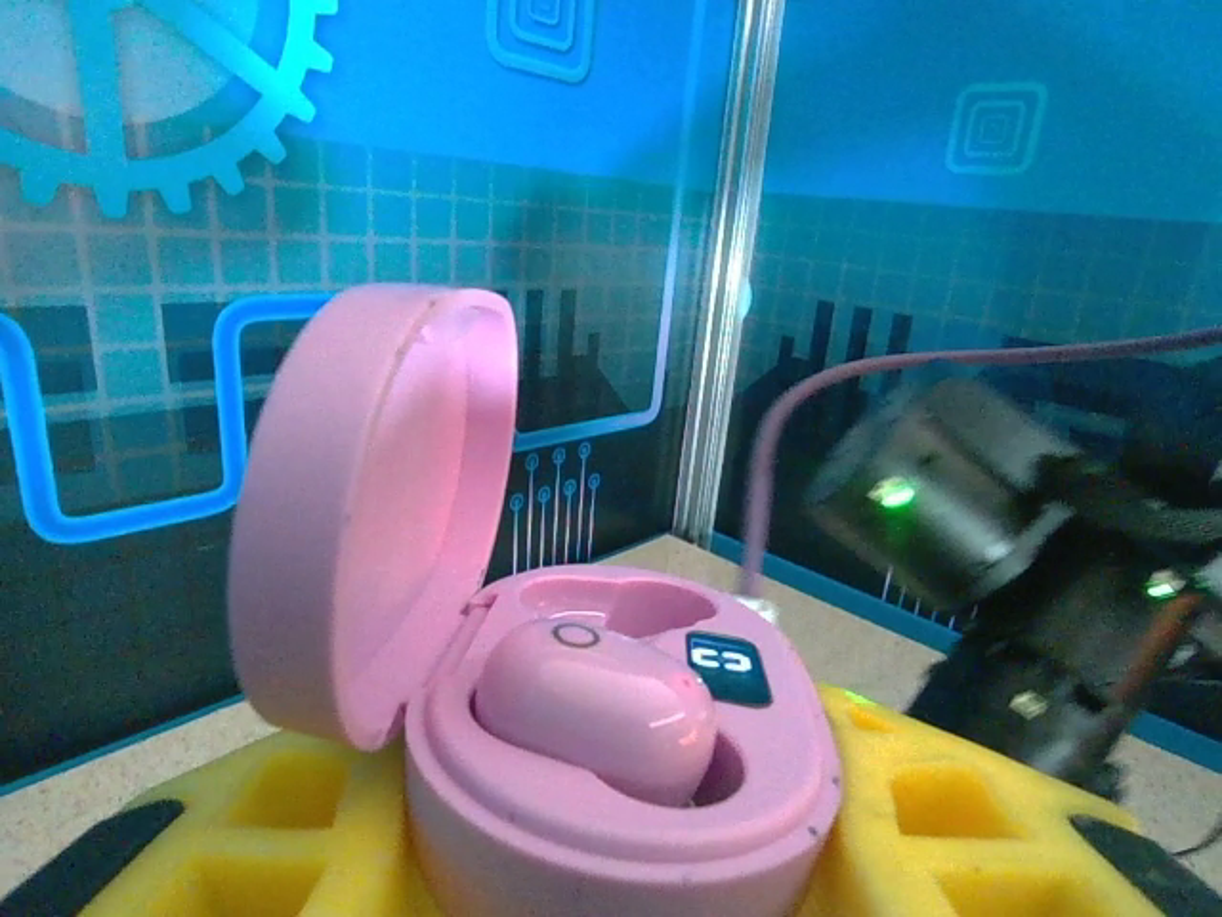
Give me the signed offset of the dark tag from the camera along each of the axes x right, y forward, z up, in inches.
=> (0.5, 2.9, -0.8)
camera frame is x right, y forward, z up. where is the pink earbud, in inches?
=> (0.0, 2.3, -0.8)
